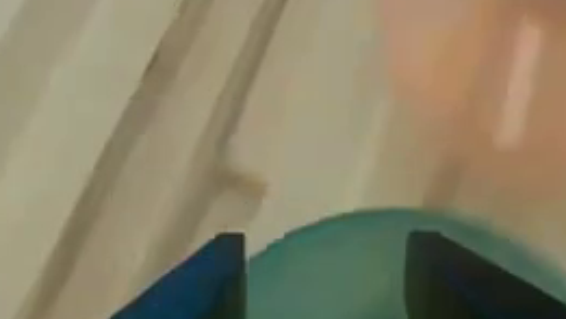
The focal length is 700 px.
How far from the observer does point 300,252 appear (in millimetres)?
328

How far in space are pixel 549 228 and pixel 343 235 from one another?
9.8cm

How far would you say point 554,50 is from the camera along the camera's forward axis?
1.173 feet

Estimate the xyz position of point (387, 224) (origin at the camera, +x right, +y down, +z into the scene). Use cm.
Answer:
(4.9, 3.1, 33.6)

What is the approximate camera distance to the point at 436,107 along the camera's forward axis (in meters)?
0.361

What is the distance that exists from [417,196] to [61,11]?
0.220 metres

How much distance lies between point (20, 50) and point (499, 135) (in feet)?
0.851

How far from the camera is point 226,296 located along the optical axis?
8.4cm

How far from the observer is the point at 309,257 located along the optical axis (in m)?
0.327

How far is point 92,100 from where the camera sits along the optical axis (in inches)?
14.58

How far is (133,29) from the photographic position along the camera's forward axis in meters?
0.385

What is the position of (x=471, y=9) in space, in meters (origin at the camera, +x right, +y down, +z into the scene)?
(0.099, -0.079, 0.373)

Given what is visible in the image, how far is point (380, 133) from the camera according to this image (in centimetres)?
35.7

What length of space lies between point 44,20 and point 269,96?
0.137 meters

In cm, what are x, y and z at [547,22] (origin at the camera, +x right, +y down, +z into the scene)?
(13.5, -7.0, 36.3)

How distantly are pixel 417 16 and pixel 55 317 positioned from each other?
0.240 m

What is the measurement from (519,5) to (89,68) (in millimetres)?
230

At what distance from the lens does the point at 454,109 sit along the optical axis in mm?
360
